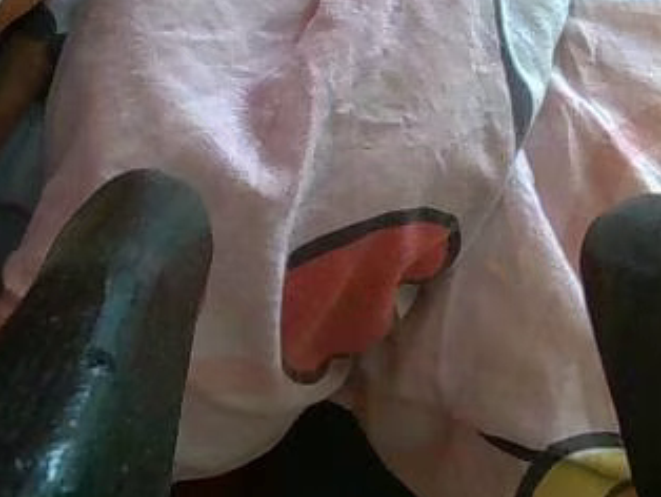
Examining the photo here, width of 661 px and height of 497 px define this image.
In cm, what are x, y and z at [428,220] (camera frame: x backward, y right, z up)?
(-21.9, 2.5, 0.8)

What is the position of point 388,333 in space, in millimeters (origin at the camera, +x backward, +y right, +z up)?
(-254, 17, -25)

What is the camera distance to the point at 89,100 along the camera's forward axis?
18.0 cm

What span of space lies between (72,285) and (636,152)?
0.21 meters

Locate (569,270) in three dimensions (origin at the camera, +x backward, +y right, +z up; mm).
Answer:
(-236, 66, -6)

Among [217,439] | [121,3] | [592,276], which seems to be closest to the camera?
[592,276]

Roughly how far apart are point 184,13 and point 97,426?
14.3cm

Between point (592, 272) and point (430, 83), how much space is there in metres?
0.12

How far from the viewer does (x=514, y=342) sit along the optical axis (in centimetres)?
23.4

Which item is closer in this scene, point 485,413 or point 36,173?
point 36,173

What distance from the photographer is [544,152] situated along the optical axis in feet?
0.82

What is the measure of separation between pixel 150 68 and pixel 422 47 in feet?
0.23

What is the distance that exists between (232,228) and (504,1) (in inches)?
4.15

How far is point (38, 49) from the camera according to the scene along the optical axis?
209mm

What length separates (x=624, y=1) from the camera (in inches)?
10.73

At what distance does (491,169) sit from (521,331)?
1.78 inches

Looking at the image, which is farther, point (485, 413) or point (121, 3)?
point (485, 413)

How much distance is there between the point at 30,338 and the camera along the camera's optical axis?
0.223 ft

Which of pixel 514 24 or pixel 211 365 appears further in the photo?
pixel 514 24

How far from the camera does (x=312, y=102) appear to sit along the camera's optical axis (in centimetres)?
19.2

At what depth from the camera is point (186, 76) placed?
18.4 cm

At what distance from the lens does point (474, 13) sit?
220mm

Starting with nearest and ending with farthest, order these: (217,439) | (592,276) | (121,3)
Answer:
(592,276) < (121,3) < (217,439)
